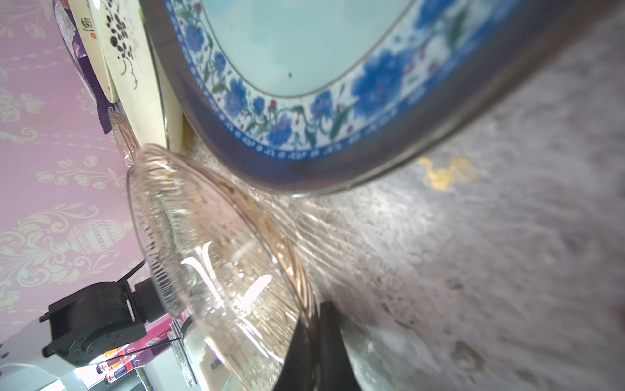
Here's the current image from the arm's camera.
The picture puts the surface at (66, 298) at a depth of 290 mm.
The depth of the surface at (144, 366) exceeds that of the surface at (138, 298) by 376 mm.
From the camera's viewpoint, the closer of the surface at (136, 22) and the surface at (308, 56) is the surface at (308, 56).
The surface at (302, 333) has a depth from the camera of 74 mm.
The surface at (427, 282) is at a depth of 58 mm.
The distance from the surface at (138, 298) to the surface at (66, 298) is 76 mm.
